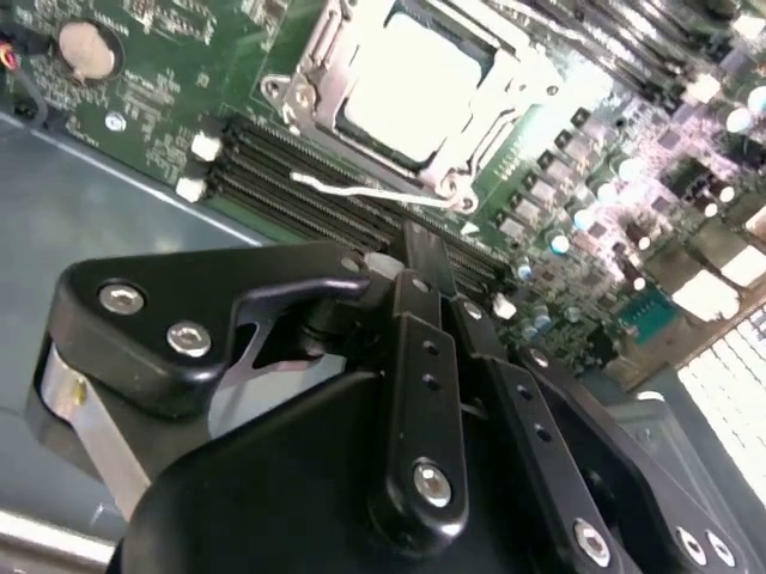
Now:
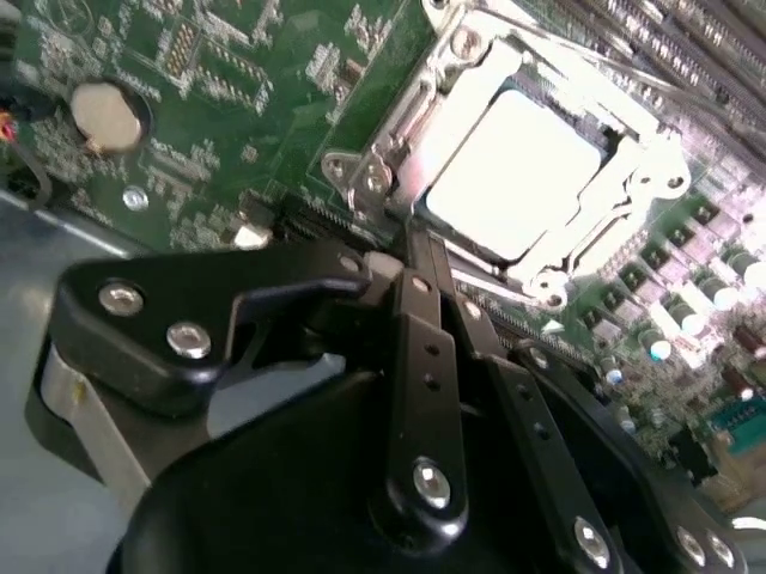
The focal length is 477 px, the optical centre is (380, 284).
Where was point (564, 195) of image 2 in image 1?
[456, 104]
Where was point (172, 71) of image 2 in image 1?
[137, 12]
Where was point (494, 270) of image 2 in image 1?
[410, 175]
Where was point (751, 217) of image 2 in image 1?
[622, 121]
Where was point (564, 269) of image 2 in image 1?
[469, 172]
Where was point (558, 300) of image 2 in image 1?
[470, 204]
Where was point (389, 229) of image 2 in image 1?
[320, 139]
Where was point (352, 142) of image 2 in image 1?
[283, 67]
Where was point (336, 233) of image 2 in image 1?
[278, 147]
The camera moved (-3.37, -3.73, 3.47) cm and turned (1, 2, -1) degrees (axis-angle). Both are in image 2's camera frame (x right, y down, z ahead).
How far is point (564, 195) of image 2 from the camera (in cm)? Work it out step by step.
Same point in image 1: (456, 104)
Lens distortion: small
Without the rotation = (456, 104) rotated by (-1, -2, 1) degrees = (442, 116)
Shift in x = 442 - 564 = -122 px
Pixels from centre = 442 - 380 = 62 px
Depth = (focal length · move right - pixels from centre · move ahead) / shift = (477 · (-3.37) - 62 · 3.47) / (-122) = (-1607.49 - 215.14) / (-122) = -1822.63 / (-122) = 14.9 cm
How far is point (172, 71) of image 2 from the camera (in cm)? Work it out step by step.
Same point in image 1: (137, 12)
Lens distortion: small
Without the rotation = (137, 12) rotated by (-1, -2, 1) degrees = (123, 14)
Shift in y = 14 - 71 = -57 px
Pixels from centre = 14 - 284 = -270 px
Depth = (focal length · move down - pixels from centre · move ahead) / shift = (477 · (-3.73) - (-270) · 3.47) / (-57) = (-1779.21 - (-936.9)) / (-57) = -842.31 / (-57) = 14.8 cm
